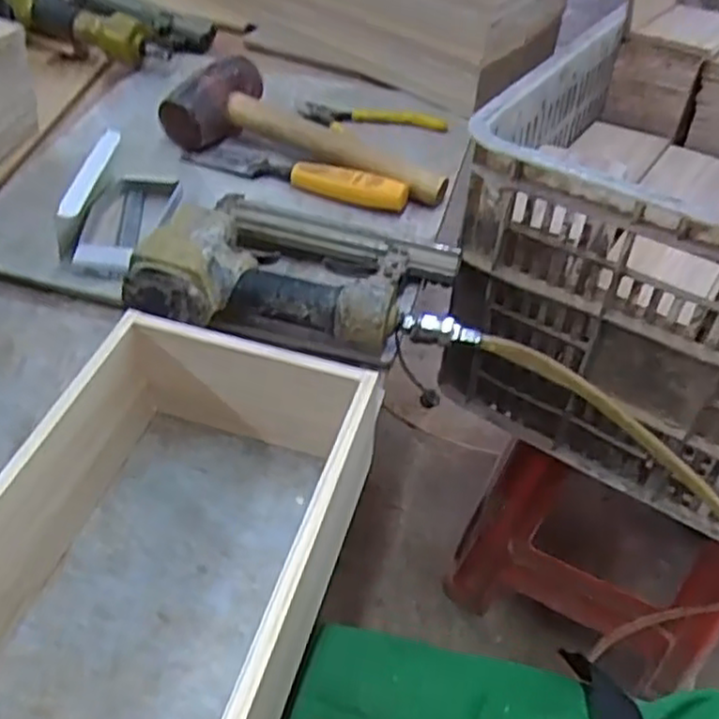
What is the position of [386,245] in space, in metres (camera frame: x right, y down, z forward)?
(0.022, -0.095, 0.597)

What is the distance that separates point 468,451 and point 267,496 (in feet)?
2.907

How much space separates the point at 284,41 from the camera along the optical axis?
882mm

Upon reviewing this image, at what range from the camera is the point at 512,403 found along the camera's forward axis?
752 mm

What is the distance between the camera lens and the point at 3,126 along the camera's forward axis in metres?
0.679

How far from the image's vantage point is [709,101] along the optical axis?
2.627 feet

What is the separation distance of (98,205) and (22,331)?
0.511 ft

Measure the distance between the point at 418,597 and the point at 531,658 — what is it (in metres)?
0.188

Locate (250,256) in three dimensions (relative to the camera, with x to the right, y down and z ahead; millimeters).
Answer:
(-85, -80, 561)

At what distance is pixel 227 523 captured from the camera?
45.6 centimetres

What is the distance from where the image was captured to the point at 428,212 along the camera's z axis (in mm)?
665

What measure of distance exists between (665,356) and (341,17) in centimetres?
52.7

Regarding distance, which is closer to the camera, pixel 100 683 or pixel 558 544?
pixel 100 683

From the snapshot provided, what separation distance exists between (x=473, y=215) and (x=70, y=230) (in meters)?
0.337

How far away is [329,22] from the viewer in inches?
33.04

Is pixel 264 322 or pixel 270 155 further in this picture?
pixel 270 155

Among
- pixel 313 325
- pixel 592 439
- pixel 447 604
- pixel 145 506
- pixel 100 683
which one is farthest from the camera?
pixel 447 604

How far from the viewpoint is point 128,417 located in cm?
49.2

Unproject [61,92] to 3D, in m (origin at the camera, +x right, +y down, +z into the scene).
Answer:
(-0.339, -0.304, 0.818)

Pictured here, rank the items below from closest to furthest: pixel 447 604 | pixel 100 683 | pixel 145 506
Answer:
pixel 100 683 → pixel 145 506 → pixel 447 604

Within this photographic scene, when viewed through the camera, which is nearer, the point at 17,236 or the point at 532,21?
the point at 17,236

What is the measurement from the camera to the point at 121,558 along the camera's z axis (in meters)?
0.435

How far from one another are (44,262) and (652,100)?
69.1cm
